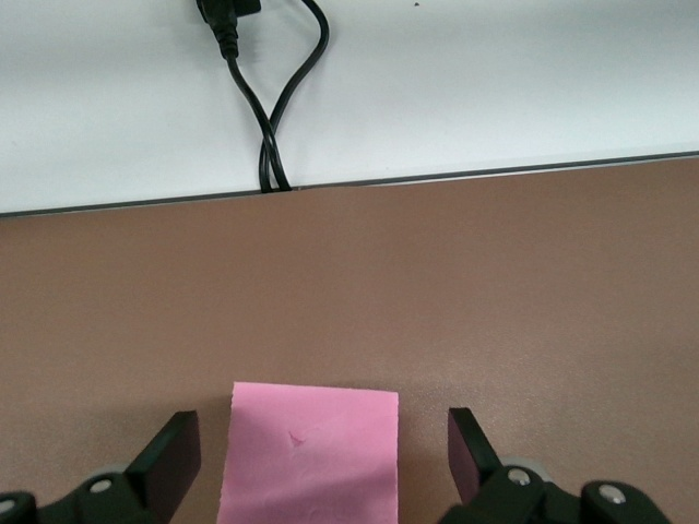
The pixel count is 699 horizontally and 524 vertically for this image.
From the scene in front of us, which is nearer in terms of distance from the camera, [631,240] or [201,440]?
[201,440]

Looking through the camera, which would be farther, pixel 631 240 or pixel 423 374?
pixel 631 240

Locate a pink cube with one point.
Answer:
(310, 457)

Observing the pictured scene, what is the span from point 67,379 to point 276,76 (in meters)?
0.226

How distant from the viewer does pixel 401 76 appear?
0.291m

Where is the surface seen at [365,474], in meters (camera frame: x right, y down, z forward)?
(0.005, 0.075, 0.150)

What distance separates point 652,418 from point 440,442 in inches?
4.10

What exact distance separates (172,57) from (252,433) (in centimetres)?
27.3

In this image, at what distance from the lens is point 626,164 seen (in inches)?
10.02

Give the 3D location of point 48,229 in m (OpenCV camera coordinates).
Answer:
(-0.181, -0.020, 0.250)

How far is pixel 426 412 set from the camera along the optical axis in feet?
0.681

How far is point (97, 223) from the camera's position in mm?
250

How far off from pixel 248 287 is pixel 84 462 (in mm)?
115

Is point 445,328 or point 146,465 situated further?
point 445,328

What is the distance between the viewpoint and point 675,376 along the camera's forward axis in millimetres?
210

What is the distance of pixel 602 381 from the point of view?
0.690 ft

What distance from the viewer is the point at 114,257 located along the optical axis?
0.793 ft

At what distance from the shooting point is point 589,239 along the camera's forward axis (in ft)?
0.778
